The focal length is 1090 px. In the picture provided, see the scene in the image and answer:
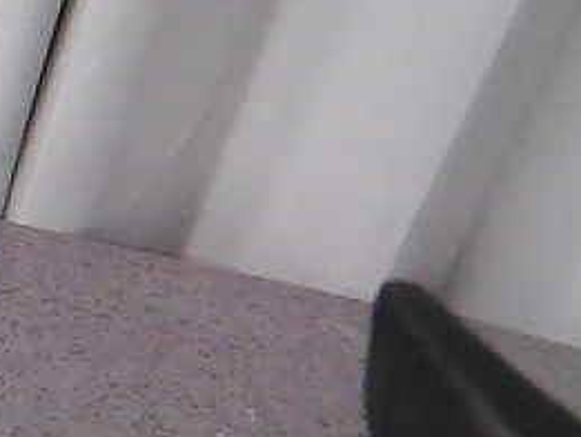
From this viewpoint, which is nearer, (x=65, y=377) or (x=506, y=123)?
(x=65, y=377)

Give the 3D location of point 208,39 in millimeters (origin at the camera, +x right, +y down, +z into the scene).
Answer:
(-46, -101, 619)

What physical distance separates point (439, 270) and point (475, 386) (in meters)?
0.640

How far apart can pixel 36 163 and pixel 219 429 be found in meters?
0.184

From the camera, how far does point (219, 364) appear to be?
61.0 centimetres

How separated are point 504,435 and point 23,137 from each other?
0.565 metres

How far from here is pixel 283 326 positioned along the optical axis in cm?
65.4

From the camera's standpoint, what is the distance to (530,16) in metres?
0.606

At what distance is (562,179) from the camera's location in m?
0.698

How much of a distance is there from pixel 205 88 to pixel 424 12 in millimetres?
133

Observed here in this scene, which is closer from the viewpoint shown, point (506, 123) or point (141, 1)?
point (141, 1)

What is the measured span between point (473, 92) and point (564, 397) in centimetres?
18.9

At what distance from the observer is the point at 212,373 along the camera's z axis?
0.602 metres

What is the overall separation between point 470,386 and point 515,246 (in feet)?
2.114

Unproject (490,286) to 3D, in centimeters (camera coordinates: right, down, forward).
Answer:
(12.7, 4.2, 74.6)

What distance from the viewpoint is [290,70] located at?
0.647 metres

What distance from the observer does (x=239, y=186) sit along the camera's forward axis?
0.695m

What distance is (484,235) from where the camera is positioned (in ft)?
2.385

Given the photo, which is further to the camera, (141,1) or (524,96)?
(524,96)

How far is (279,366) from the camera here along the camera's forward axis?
24.57 inches

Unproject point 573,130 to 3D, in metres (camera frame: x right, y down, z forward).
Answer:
(0.166, -0.054, 0.681)
